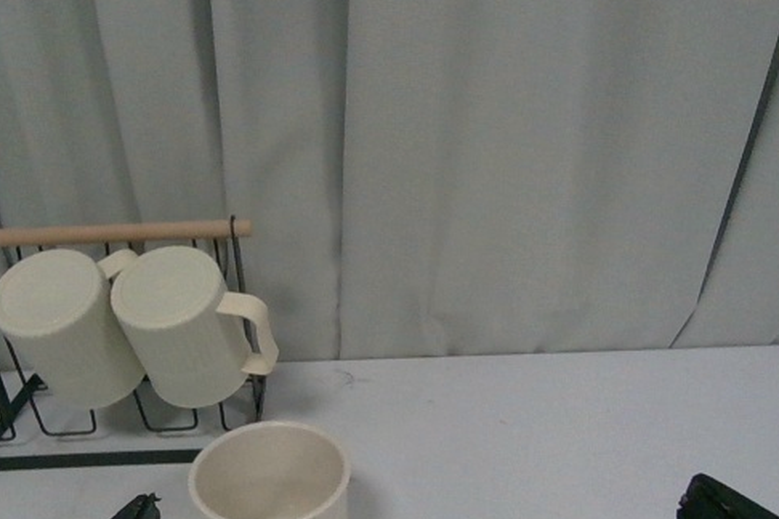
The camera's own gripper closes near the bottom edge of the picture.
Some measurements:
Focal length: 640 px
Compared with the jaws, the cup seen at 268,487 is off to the left.
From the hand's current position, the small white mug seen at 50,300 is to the left.
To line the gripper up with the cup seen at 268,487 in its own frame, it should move 59 millimetres left and 228 millimetres down.
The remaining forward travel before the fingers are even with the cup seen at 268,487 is 258 millimetres.
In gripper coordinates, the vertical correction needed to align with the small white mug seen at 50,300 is 106 millimetres down.
